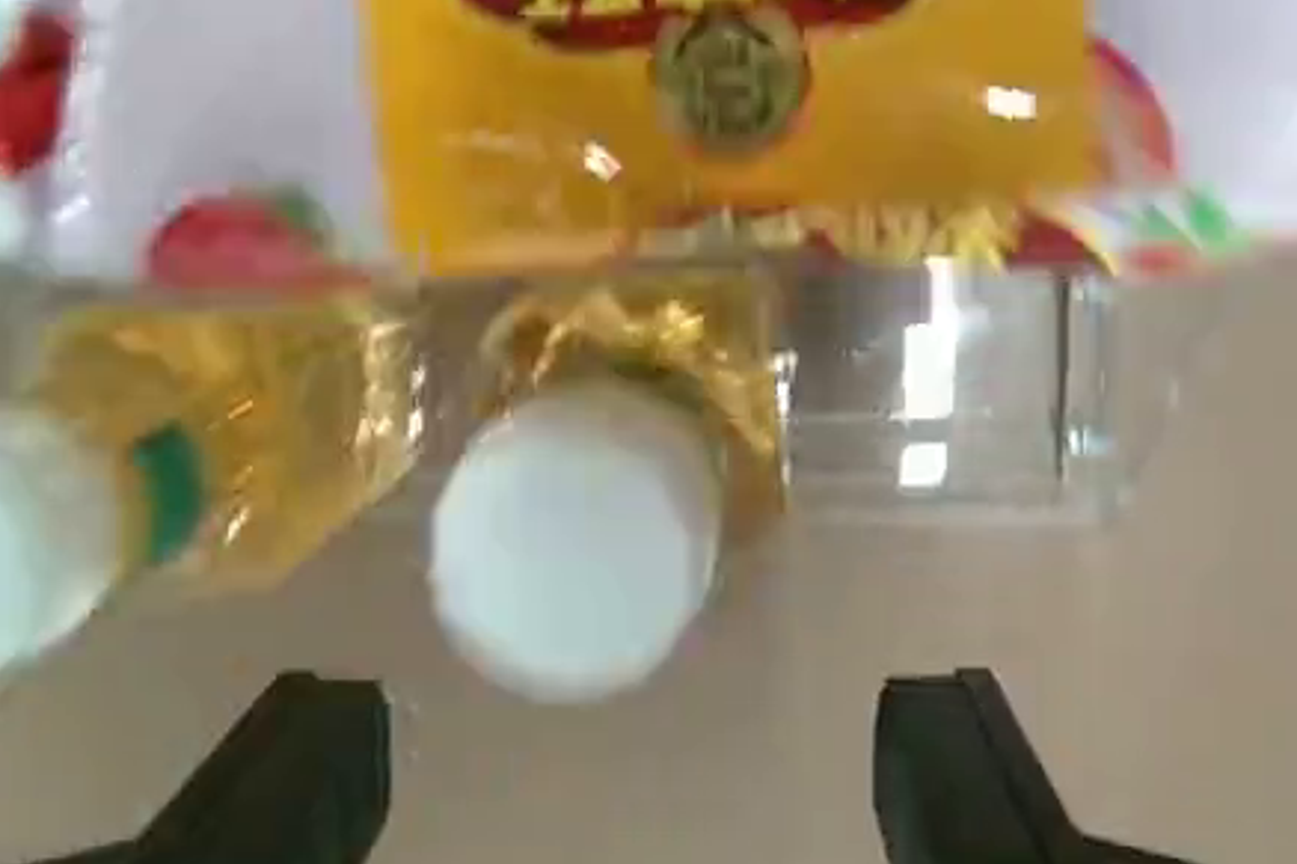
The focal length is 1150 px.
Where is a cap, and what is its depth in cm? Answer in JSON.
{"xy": [580, 509], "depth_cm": 15.4}
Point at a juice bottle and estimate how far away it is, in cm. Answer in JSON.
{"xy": [200, 443], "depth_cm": 21.1}
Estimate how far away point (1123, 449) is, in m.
0.31
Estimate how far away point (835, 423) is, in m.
0.32
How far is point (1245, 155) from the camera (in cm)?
12.7
